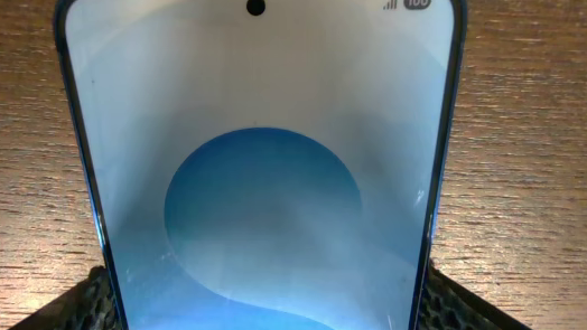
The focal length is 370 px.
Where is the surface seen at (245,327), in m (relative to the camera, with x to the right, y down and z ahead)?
(-0.012, 0.040, 0.089)

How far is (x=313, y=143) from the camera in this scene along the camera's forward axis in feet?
0.24

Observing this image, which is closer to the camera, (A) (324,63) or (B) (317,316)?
(A) (324,63)

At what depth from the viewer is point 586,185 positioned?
0.09 meters

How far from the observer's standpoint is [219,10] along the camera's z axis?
0.06 m

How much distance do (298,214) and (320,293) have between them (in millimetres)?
22

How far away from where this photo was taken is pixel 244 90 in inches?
2.68

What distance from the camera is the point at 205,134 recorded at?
0.07 meters

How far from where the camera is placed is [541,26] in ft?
0.26

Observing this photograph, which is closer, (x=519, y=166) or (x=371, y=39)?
(x=371, y=39)

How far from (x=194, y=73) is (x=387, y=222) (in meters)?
0.05

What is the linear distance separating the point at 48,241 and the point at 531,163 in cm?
12.1

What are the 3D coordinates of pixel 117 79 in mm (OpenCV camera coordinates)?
(-33, -16, 66)

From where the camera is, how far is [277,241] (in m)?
0.08

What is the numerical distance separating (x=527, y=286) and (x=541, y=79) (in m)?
0.06

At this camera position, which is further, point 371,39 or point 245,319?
point 245,319

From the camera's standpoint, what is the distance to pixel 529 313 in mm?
107

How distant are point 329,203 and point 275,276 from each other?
22 mm

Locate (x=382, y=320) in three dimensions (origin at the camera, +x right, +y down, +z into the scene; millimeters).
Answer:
(21, 38, 90)

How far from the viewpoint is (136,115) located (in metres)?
0.07

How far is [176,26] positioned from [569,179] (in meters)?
0.10
